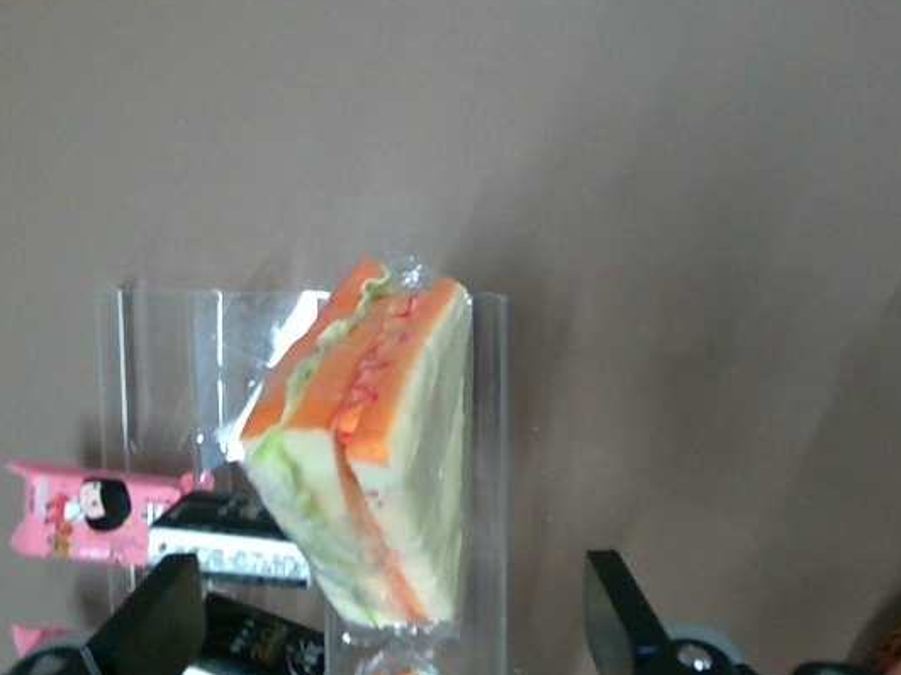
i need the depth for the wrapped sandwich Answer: 16.8cm.
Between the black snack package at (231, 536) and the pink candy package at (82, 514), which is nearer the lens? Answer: The black snack package.
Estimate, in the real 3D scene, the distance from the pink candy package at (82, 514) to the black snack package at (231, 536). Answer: 13.8cm.
